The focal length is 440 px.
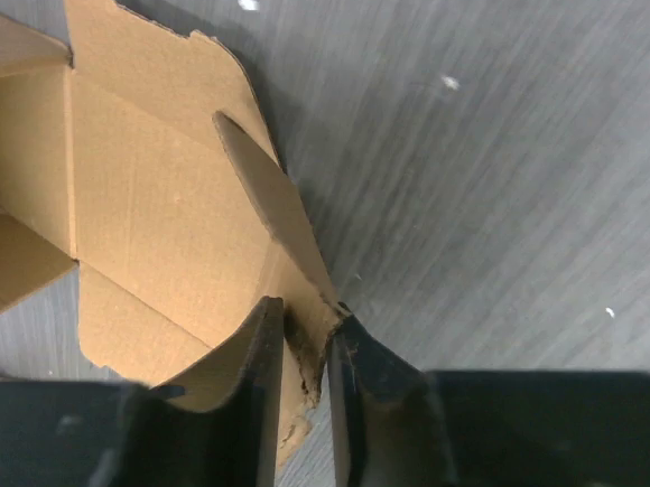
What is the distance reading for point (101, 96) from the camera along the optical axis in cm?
16.3

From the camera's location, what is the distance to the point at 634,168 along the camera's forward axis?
10.6 centimetres

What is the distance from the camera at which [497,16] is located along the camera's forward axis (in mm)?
104

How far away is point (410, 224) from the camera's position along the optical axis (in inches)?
5.42

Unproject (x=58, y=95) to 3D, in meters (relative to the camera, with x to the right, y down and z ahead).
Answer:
(-0.106, -0.059, 0.172)

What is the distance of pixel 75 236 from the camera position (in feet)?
0.696

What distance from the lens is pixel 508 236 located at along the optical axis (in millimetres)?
127

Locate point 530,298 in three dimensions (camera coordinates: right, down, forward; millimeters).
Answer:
(62, 16, 132)

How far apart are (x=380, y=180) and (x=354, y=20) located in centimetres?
4.5

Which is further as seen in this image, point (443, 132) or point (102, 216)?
point (102, 216)

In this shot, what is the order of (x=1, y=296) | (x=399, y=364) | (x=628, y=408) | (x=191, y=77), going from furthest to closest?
(x=1, y=296) > (x=191, y=77) > (x=399, y=364) > (x=628, y=408)

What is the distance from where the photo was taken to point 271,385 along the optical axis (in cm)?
8.8

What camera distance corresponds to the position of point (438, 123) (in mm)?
120

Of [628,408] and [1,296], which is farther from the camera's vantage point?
[1,296]

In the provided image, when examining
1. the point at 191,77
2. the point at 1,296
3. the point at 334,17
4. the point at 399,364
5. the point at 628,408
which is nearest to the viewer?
the point at 628,408

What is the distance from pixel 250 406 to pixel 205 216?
0.384 feet

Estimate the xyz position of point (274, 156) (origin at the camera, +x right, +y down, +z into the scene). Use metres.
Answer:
(-0.017, -0.028, 0.143)

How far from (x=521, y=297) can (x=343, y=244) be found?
0.058 metres

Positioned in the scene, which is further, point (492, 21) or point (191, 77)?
point (191, 77)

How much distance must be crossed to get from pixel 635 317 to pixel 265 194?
0.361ft

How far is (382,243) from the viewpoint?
145 millimetres

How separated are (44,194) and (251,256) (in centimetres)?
11.5

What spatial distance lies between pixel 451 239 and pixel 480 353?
0.044 m
